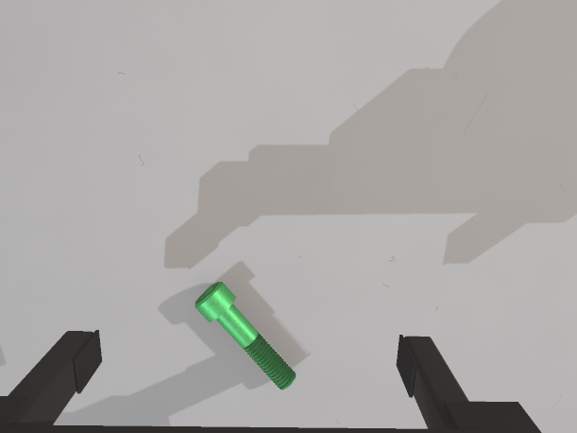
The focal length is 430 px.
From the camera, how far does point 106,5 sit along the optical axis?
6.78 inches

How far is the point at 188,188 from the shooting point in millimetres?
185

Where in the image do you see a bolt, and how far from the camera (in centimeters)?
[244,333], 18.4 centimeters

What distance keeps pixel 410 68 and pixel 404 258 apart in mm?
82

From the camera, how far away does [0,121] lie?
6.97 inches

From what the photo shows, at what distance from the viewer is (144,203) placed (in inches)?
7.29

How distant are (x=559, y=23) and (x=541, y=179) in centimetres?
6.6

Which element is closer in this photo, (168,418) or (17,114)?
(17,114)

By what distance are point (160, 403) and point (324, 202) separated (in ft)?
0.391

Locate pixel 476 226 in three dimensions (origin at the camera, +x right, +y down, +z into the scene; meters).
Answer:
(0.085, 0.004, 0.195)

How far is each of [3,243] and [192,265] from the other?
79mm

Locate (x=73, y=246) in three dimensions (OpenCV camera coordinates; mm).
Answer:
(-92, 13, 186)

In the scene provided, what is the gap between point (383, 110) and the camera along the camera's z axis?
0.184 meters

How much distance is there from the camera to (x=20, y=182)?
18.1 centimetres

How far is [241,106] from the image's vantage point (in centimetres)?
18.1

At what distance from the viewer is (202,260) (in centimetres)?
19.0

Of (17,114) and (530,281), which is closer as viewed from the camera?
(17,114)
